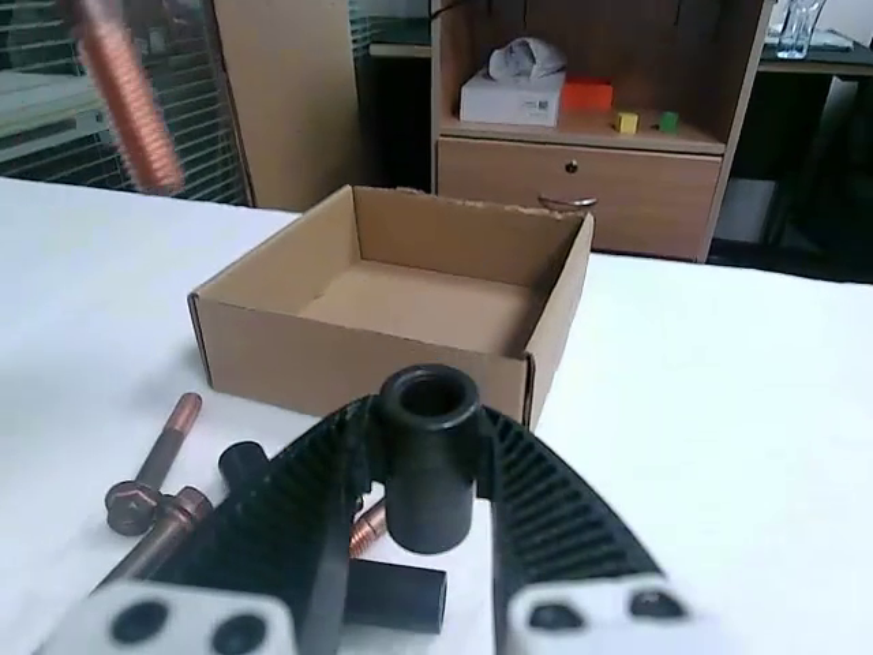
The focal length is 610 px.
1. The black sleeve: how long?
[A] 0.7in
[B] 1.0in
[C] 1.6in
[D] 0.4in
[C] 1.6in
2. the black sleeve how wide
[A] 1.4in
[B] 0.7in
[B] 0.7in
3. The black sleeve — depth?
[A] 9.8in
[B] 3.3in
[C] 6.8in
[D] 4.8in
[D] 4.8in
